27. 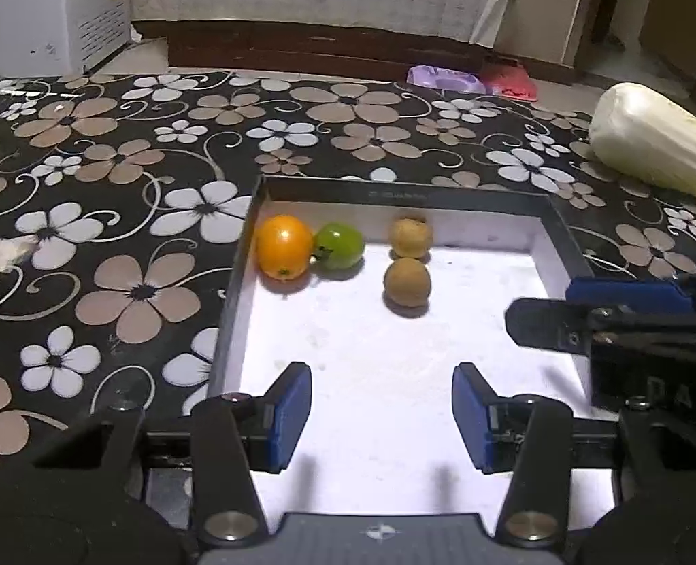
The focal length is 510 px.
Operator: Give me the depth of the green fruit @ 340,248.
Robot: Approx. 27cm.
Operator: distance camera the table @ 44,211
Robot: Approx. 31cm.
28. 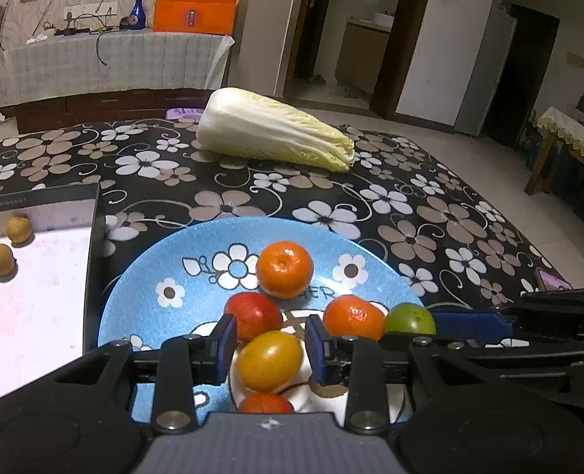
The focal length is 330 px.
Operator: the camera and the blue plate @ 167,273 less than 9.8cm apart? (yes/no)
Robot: No.
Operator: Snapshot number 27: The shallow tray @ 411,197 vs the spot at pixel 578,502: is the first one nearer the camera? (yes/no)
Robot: No.
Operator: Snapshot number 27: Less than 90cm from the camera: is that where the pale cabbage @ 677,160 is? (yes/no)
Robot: Yes.
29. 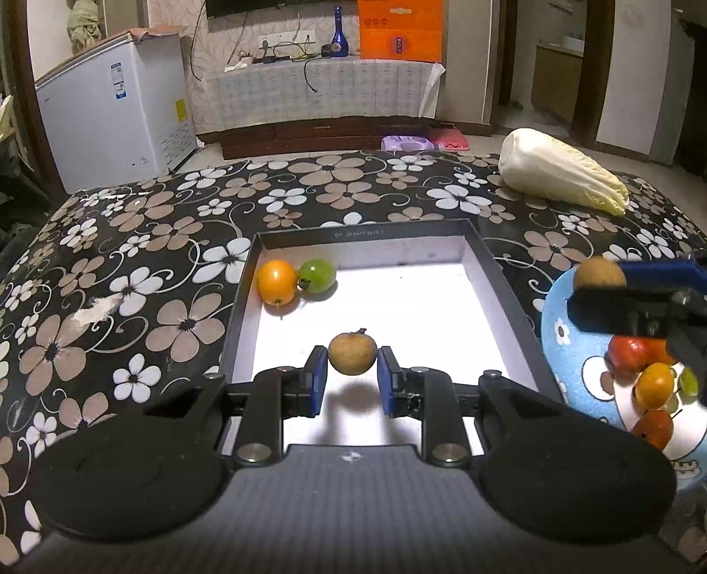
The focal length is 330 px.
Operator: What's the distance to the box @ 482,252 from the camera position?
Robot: Approx. 23cm.
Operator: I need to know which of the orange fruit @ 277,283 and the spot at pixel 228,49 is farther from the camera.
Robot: The spot at pixel 228,49.
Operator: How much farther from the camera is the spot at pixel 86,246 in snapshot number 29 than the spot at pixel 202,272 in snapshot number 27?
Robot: 5cm.
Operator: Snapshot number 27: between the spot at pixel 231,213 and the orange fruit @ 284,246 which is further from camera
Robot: The spot at pixel 231,213.
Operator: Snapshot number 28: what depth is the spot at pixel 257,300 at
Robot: Approx. 19cm.
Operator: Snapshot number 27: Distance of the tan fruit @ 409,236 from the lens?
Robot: Approx. 29cm.
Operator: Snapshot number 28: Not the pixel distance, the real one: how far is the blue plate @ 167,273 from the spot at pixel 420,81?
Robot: Approx. 285cm.
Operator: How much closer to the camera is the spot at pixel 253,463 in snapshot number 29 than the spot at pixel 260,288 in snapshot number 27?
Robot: 21cm.
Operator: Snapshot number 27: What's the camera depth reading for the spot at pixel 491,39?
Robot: Approx. 158cm.
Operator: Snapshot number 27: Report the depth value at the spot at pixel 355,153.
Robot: Approx. 40cm.
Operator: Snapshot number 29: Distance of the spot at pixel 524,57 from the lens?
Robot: Approx. 243cm.
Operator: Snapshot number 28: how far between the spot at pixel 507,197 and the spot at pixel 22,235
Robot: Approx. 250cm.
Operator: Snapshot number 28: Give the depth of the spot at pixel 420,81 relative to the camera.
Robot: Approx. 243cm.
